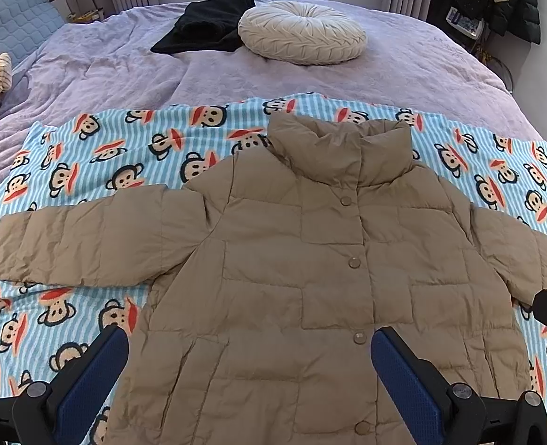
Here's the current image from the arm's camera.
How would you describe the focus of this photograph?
The photograph is mostly sharp, with its details clearly visible.

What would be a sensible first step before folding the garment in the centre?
Smooth it flat and tuck in the sleeves.

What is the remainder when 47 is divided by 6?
The remainder is 5.

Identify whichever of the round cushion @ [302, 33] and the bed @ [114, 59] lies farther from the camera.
bed

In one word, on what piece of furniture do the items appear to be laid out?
Bed

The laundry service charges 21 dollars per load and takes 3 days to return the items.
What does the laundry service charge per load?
The laundry service charges 21 dollars per load.

